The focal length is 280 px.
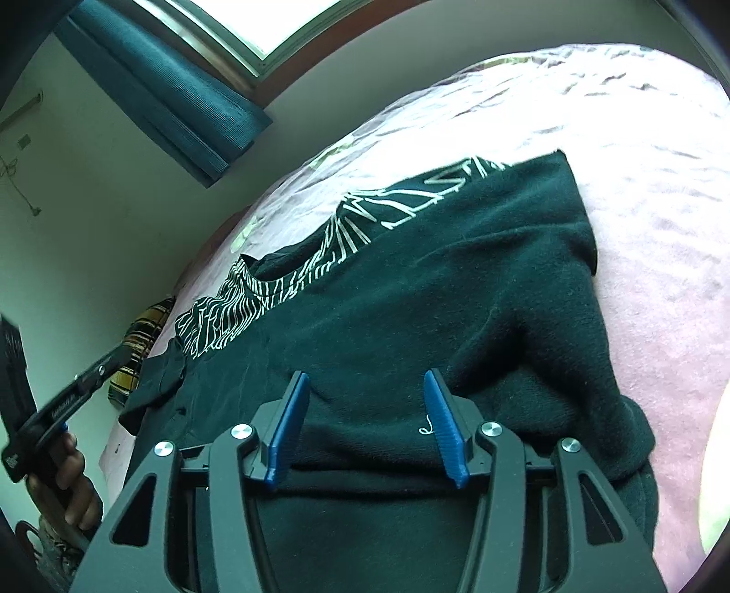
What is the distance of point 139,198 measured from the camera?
881 mm

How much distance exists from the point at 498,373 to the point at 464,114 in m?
0.34

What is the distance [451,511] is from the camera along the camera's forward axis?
0.09 m

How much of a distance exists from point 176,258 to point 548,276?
1479 millimetres

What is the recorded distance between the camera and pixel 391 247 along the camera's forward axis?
0.19m

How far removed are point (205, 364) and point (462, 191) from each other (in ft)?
1.09

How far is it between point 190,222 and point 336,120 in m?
0.75

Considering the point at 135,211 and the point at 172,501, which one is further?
the point at 135,211

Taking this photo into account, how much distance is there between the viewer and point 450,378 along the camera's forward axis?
0.12m

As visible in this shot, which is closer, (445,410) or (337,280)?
(445,410)

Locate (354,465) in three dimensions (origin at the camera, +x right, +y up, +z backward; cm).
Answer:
(-0.6, -8.0, -12.3)

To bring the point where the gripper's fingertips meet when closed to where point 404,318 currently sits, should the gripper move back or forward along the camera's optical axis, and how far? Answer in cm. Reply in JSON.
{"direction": "forward", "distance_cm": 2.8}

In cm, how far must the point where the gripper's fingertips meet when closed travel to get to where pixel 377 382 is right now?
1.9

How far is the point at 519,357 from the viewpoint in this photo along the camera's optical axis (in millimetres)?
106

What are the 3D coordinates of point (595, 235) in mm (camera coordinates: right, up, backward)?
(131, 40, -118)

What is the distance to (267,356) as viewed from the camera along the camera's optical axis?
0.732 ft

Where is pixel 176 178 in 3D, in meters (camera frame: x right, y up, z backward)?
(-0.724, 0.479, -0.806)

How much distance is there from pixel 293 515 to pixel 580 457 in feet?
0.47

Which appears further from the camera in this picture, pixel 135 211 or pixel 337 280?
pixel 135 211

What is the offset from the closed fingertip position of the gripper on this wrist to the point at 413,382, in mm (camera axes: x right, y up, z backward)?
(22, -3, -7)

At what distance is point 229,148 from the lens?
60.0 cm

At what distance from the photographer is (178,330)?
410 mm

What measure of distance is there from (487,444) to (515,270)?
84mm

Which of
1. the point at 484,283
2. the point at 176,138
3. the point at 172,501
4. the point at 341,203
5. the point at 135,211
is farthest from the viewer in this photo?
the point at 135,211

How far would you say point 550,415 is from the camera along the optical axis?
0.08 meters

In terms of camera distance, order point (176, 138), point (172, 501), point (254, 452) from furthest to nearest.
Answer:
point (176, 138) > point (254, 452) > point (172, 501)

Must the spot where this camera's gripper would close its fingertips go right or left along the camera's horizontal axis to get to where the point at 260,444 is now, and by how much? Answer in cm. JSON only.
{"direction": "left", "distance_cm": 3.3}
